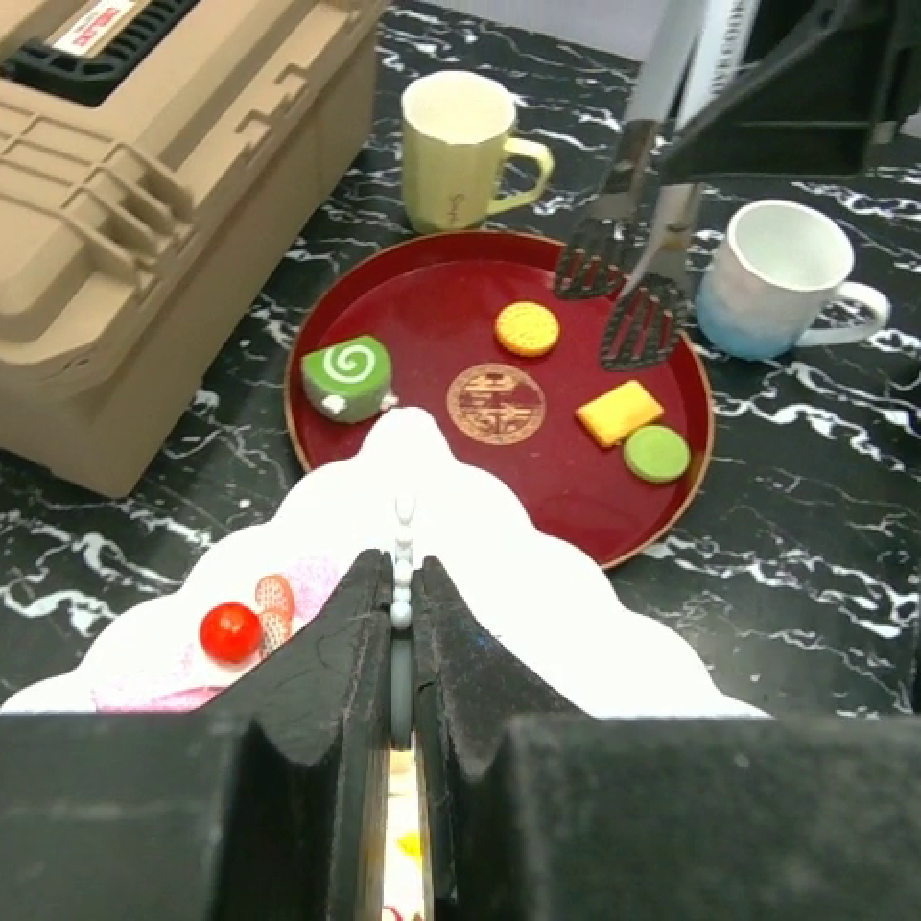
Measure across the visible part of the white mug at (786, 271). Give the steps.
Real size ≈ 10.9 cm
Edges: (773, 200), (800, 345)
Size in the image = √((800 − 773)² + (345 − 200)²) = 147 px
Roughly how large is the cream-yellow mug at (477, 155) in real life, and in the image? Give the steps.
Real size ≈ 10.8 cm
Edges: (473, 73), (481, 223)
Size in the image = √((481 − 473)² + (223 − 73)²) = 150 px
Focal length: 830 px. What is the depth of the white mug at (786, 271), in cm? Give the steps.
Distance = focal length × real size / size in the image = 830 × 10.9 / 147 = 61.5 cm
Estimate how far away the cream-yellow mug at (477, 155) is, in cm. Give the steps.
Distance = focal length × real size / size in the image = 830 × 10.8 / 150 = 59.8 cm
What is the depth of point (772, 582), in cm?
55.1
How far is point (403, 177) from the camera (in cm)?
64.0
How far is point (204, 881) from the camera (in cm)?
3.3
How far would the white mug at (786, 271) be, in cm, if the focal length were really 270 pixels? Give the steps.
Distance = focal length × real size / size in the image = 270 × 10.9 / 147 = 20.0 cm
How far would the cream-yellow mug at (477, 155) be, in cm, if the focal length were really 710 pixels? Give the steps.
Distance = focal length × real size / size in the image = 710 × 10.8 / 150 = 51.1 cm
